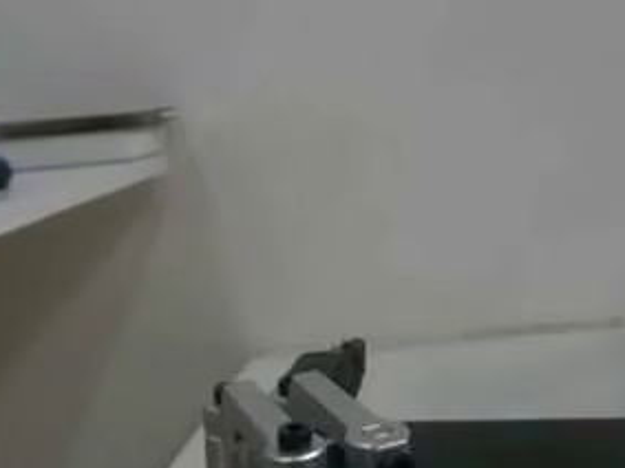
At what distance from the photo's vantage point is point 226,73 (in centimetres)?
69.4

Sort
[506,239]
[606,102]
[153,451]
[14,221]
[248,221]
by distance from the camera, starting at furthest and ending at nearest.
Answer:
[153,451], [248,221], [506,239], [606,102], [14,221]

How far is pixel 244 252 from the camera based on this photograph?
0.736 metres

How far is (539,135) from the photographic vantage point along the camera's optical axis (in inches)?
25.42

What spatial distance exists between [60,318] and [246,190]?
0.231 metres

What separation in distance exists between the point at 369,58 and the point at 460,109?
0.312ft

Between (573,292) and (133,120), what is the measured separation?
16.91 inches

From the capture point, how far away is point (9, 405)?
2.718 ft

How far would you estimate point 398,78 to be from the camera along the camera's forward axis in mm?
661

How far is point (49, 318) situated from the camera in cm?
79.5

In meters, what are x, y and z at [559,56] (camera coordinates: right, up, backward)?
(0.223, 0.161, -0.623)

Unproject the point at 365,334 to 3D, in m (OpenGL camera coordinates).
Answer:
(0.055, -0.099, -0.734)

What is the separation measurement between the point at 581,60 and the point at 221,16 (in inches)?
13.03

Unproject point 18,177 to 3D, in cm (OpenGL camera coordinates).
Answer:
(-22.2, 4.6, -62.5)

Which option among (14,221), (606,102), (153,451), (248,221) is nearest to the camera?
(14,221)

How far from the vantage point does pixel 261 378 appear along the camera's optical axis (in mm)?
711

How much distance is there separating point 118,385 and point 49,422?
0.277 feet

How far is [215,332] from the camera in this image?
765 millimetres

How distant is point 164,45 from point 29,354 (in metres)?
0.342

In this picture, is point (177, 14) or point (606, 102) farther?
point (177, 14)

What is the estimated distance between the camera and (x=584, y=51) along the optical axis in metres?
0.617

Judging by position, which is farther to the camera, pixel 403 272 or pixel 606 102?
pixel 403 272

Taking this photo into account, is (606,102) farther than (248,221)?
No
